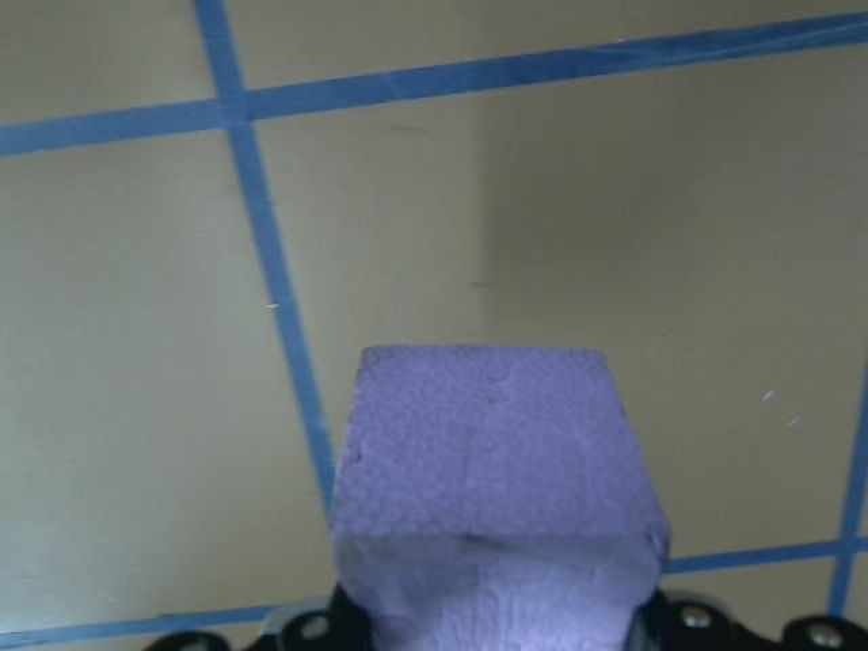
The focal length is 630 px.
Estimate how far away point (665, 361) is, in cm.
26.1
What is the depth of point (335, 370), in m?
0.258
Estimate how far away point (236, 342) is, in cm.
25.2
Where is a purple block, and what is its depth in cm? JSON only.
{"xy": [498, 521], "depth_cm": 10.5}
